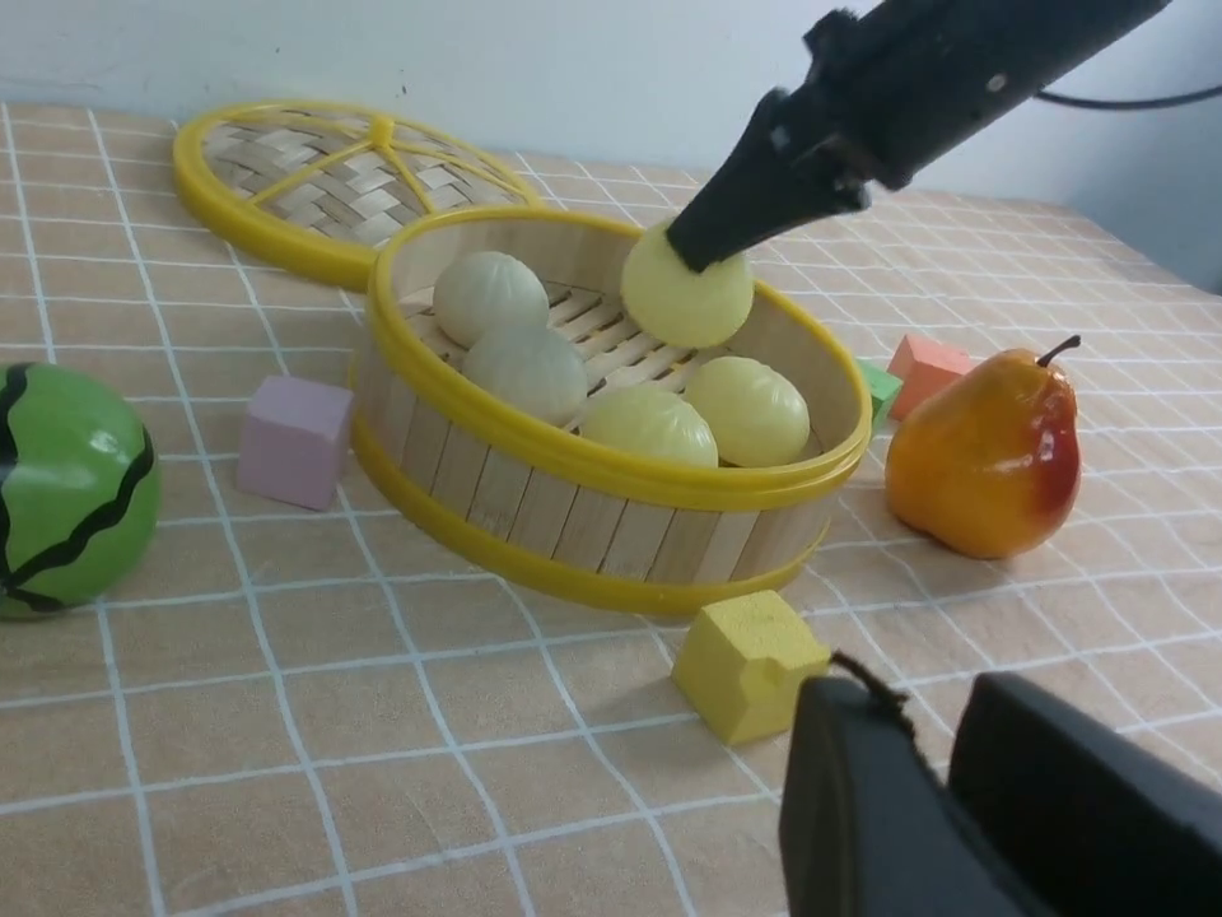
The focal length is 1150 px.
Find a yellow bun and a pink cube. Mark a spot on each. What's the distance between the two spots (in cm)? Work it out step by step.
Yellow bun: at (688, 307), depth ≈ 51.5 cm
Pink cube: at (297, 418), depth ≈ 42.2 cm
Offset in the image plane ≈ 17.0 cm
Depth offset = 51.5 - 42.2 = 9.3 cm
Total distance = sqrt(offset in the image plane^2 + depth offset^2) = sqrt(17.0^2 + 9.3^2) = 19.4 cm
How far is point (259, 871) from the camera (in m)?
0.31
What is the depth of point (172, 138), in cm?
69.2
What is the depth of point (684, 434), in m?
0.43
